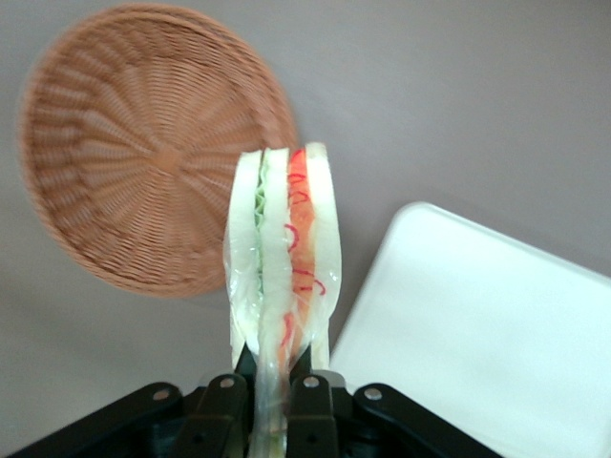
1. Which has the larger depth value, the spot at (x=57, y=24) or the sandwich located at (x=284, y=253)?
The spot at (x=57, y=24).
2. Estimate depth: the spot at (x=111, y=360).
Close to 48.2cm.
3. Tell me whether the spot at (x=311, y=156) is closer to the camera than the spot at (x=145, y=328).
Yep
